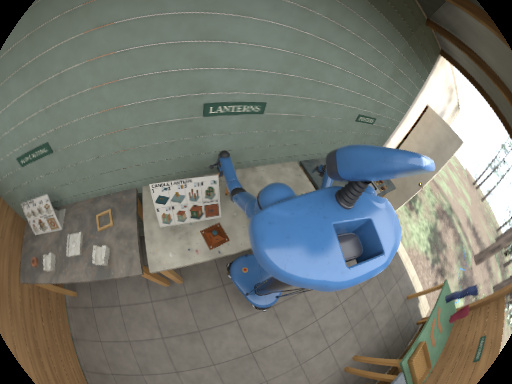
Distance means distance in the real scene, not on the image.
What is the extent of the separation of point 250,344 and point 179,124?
198.7 cm

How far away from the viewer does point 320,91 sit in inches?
42.43

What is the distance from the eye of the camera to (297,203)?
0.497m

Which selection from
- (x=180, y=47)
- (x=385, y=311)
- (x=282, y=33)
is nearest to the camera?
(x=180, y=47)

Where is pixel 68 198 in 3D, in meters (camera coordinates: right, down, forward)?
(-1.516, 0.053, 0.843)

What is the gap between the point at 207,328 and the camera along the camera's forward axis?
4.320ft

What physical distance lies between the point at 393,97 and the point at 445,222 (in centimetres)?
555.5

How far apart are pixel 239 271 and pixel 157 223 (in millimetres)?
867

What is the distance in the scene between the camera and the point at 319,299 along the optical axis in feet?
5.564

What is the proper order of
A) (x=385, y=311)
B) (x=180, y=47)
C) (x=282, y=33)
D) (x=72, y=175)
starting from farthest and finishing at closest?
(x=385, y=311)
(x=72, y=175)
(x=282, y=33)
(x=180, y=47)

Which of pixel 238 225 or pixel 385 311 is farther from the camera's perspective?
pixel 385 311

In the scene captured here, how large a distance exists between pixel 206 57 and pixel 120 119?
56.5cm

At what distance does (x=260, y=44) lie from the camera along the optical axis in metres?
0.691

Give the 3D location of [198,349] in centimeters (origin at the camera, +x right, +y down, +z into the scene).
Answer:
(-55.5, 152.0, 115.5)

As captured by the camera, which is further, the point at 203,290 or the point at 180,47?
the point at 203,290

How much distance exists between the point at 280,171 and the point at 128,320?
217.3 centimetres

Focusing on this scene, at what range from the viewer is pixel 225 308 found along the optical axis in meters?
1.485

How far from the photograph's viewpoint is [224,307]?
1489mm

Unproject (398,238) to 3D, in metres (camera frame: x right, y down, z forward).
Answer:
(0.550, 0.179, 0.508)

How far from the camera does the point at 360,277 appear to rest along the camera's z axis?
1.313ft

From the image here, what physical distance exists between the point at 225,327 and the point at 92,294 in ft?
5.095

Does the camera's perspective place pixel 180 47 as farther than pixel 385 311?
No

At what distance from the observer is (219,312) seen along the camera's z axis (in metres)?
1.446
